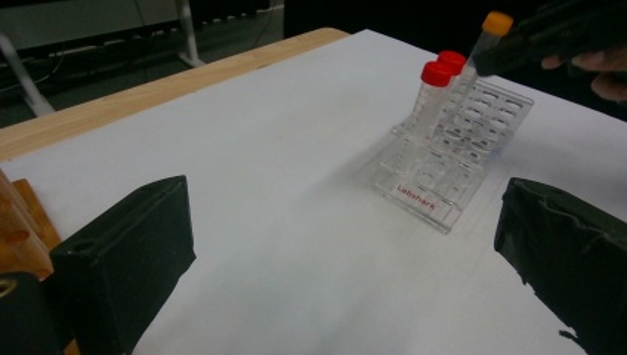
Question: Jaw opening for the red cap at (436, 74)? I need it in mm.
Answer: approximately 19 millimeters

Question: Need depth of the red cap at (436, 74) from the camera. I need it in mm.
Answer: approximately 227 millimeters

